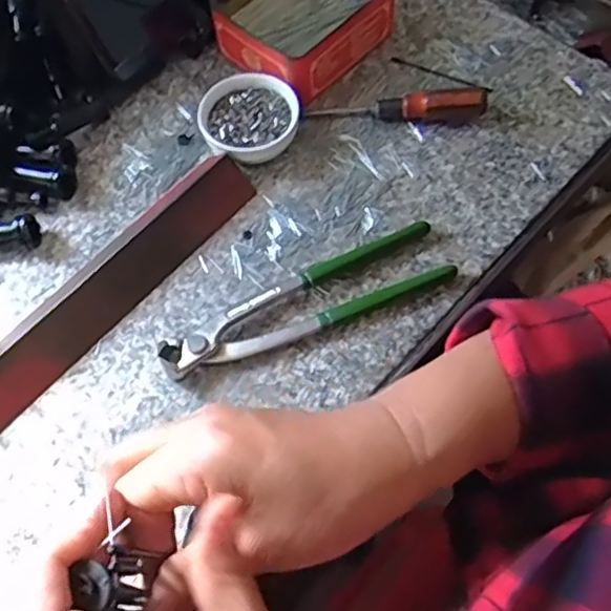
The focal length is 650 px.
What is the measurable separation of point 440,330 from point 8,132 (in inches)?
13.23

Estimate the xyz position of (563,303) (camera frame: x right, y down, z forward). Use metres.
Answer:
(0.128, -0.001, 0.320)

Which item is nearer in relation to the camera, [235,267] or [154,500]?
[154,500]

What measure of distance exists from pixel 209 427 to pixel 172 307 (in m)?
0.207

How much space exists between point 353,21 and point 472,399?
0.337 meters

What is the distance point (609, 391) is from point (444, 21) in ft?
1.228

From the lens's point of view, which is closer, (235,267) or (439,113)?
(235,267)

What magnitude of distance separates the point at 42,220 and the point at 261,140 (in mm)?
171

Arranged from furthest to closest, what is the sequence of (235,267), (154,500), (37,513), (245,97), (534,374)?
1. (245,97)
2. (235,267)
3. (37,513)
4. (534,374)
5. (154,500)

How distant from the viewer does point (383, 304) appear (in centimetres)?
43.1

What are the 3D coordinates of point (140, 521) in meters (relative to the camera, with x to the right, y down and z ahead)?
(-0.062, 0.081, 0.243)

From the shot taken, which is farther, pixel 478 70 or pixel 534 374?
pixel 478 70

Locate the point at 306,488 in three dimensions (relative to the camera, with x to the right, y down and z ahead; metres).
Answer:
(0.000, 0.068, 0.239)

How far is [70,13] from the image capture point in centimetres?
46.7

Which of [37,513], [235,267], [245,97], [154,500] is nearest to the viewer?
[154,500]

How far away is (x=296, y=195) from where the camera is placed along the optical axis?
473 mm

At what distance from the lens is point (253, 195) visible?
474mm

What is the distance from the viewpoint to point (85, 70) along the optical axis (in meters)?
0.500

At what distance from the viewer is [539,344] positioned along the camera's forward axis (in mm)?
295

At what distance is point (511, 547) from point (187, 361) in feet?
1.010

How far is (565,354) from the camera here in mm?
296

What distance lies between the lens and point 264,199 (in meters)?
0.472

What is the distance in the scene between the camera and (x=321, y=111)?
50.6cm
